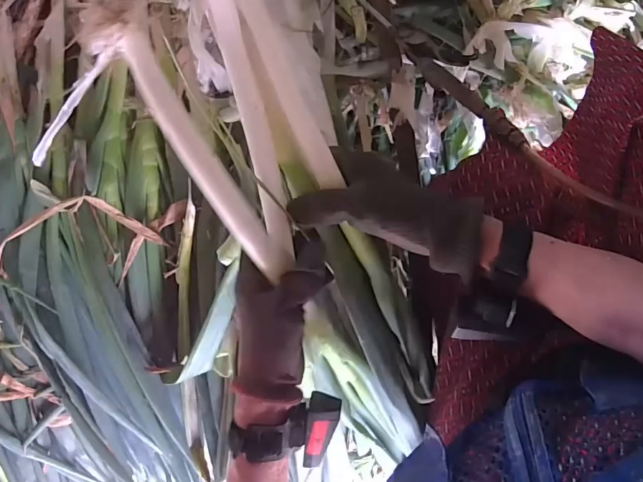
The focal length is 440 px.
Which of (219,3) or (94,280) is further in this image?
(94,280)

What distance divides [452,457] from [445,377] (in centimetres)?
16.5

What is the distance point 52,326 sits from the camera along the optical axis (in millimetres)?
490

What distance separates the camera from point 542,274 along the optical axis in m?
0.300

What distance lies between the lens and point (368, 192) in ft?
1.115

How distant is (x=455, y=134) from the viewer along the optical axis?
715 millimetres

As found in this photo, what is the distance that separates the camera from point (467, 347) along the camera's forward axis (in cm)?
41.6

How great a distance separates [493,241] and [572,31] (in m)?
0.580

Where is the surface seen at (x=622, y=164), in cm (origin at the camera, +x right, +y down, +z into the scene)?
(28.1, -6.9, 33.6)

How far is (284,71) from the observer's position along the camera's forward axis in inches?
12.70

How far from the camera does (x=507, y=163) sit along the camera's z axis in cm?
40.4

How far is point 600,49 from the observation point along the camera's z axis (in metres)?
0.380

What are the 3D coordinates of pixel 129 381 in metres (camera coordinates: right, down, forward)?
(-0.242, 0.182, 0.509)

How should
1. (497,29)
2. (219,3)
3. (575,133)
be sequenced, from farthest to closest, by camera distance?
(497,29), (575,133), (219,3)

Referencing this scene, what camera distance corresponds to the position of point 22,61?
510mm

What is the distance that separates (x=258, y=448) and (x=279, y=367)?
0.237 feet

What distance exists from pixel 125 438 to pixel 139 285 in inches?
9.37

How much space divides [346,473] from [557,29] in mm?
788

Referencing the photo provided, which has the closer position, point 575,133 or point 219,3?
point 219,3

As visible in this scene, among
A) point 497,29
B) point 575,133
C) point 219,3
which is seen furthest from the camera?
point 497,29

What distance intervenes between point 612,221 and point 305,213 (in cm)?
29.9

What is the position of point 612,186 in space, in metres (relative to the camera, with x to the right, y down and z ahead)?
(0.282, -0.051, 0.356)
